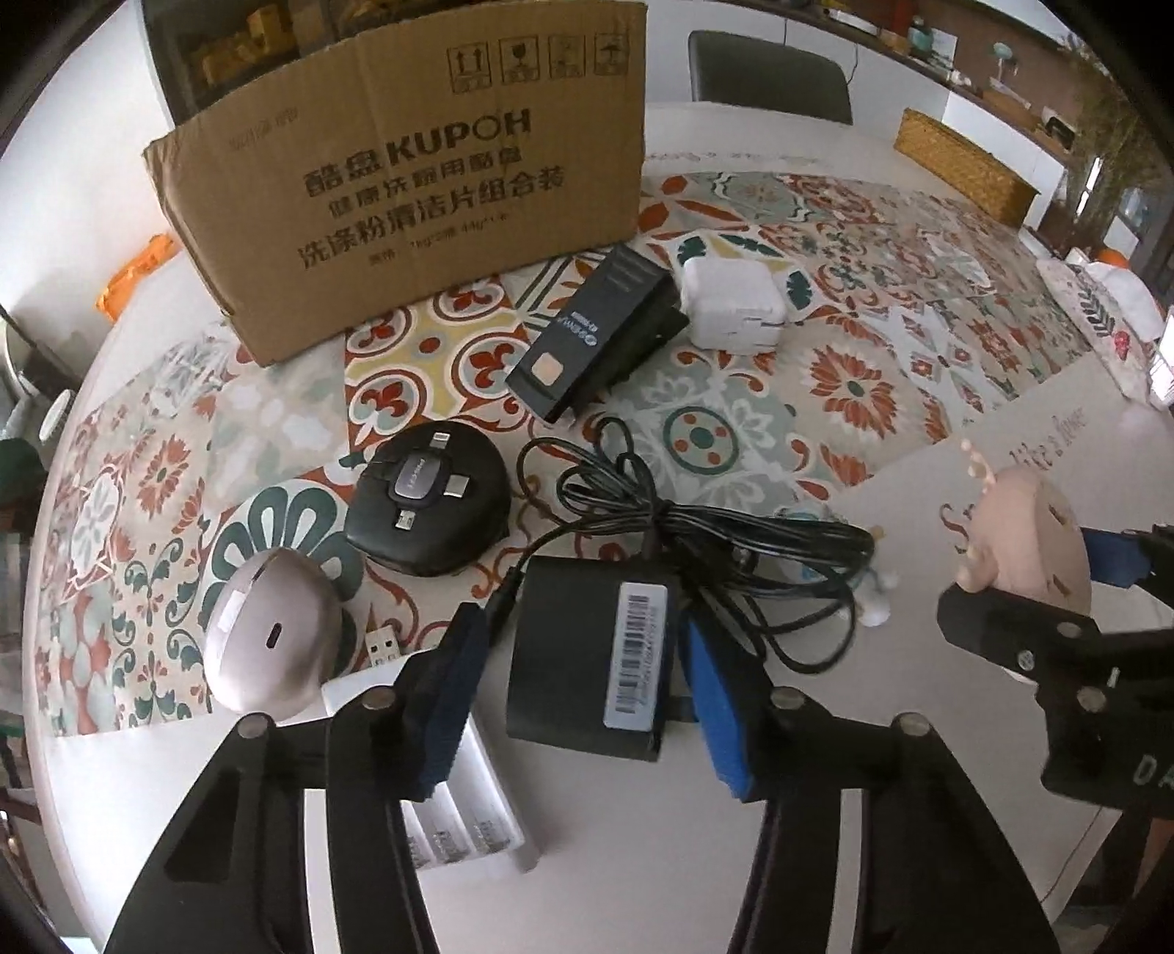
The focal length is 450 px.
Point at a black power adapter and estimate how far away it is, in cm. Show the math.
Pixel: (566, 661)
Edge pixels: (513, 640), (672, 666)
Span in pixels = sqrt((672 - 513)^2 + (666 - 640)^2) = 161 px
Real span ≈ 4.0 cm
Depth = focal length * real span / span in pixels = 450 * 4.0 / 161 = 11.2 cm
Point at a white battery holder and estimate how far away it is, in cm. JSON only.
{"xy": [478, 808], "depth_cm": 10.7}
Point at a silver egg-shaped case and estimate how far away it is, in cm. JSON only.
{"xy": [268, 646], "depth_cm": 10.8}
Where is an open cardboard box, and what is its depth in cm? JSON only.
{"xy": [412, 177], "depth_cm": 15.1}
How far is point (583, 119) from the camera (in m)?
0.155
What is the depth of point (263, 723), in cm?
6.2
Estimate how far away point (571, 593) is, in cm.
11.3
